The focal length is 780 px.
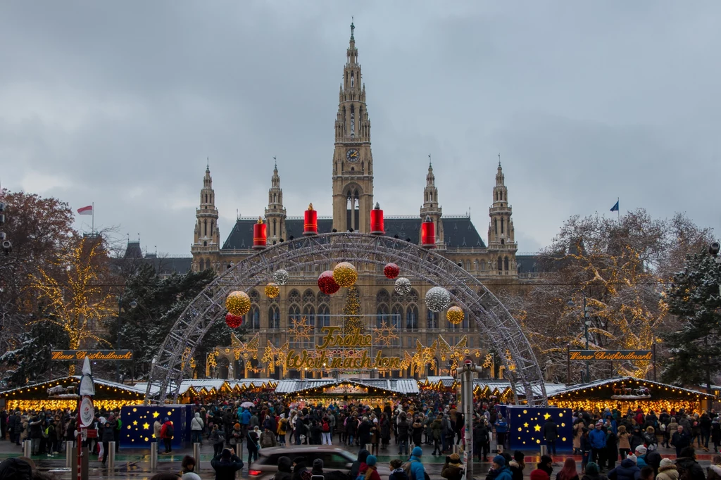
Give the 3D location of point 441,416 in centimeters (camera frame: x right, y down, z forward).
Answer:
(271, 593, 2619)

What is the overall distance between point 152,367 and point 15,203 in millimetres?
22121

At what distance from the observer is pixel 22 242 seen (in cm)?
4191

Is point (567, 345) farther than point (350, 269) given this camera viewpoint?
Yes

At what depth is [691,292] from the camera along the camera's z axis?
33406mm

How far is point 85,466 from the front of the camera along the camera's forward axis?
14.7 metres

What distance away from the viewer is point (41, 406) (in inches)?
1259

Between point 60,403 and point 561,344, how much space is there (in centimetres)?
3019

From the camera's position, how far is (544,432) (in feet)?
78.0

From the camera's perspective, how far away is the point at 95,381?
99.6 feet

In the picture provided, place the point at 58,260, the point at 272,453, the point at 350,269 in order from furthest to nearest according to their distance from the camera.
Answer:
1. the point at 58,260
2. the point at 350,269
3. the point at 272,453

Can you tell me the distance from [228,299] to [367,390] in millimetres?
15322

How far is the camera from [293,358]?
43750mm

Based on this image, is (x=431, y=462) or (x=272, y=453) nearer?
(x=272, y=453)

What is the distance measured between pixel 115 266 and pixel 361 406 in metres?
45.4

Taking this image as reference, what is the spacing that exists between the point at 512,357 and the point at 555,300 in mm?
23150

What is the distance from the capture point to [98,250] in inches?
2174

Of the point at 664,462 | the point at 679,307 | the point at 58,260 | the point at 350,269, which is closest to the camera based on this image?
the point at 664,462

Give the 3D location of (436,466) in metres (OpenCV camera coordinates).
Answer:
(2.16, 6.40, 22.03)

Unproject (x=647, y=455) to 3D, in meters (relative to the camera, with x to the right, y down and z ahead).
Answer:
(4.73, 3.56, 12.84)

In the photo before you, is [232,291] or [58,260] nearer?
[232,291]

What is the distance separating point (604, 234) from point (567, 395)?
19.1m

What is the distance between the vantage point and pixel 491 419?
30312 millimetres
